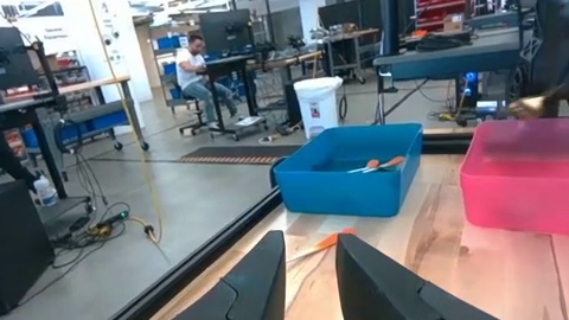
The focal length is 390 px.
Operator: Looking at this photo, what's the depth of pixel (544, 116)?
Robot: The depth is 0.6 m.
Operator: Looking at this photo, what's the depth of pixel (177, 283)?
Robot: The depth is 0.4 m.
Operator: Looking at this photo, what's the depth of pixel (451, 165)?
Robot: The depth is 0.7 m.
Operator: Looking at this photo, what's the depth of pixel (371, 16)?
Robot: The depth is 5.5 m.
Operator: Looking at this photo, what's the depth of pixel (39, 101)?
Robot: The depth is 2.8 m.
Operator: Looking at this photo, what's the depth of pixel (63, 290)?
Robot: The depth is 2.1 m.
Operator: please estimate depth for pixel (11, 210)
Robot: Close to 2.2 m.
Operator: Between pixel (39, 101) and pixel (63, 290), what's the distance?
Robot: Straight line: 1.5 m.
